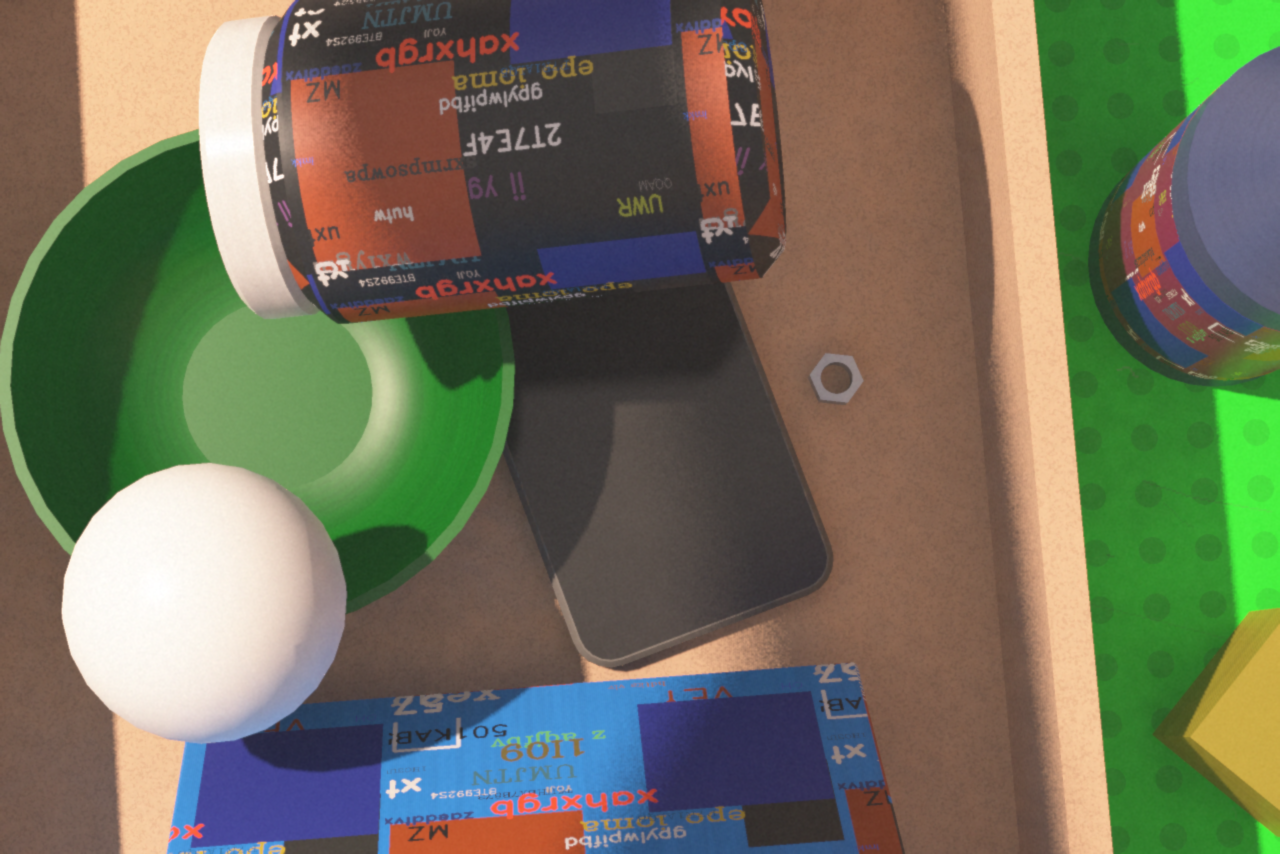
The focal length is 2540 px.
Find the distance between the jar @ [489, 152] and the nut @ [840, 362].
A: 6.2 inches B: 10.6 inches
A

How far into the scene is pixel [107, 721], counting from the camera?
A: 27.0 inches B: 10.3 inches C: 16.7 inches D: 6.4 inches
A

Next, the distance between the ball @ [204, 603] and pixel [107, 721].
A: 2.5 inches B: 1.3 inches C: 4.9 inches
C

